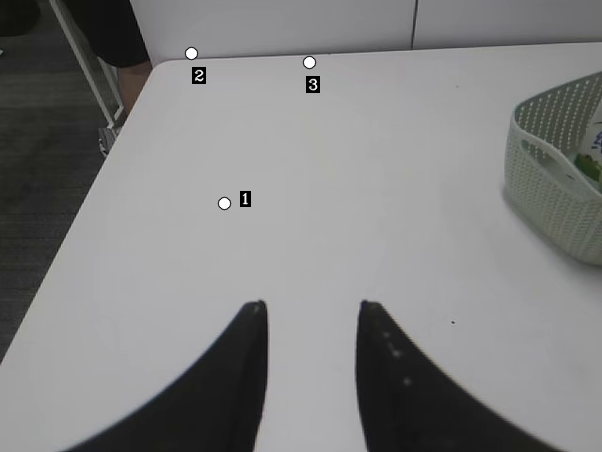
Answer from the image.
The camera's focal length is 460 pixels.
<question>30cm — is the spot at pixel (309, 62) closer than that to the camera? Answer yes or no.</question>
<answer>no</answer>
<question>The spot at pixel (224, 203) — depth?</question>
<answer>48.7cm</answer>
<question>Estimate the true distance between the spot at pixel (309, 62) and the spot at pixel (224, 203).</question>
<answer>28.5cm</answer>
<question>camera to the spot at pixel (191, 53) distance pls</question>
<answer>69.5cm</answer>
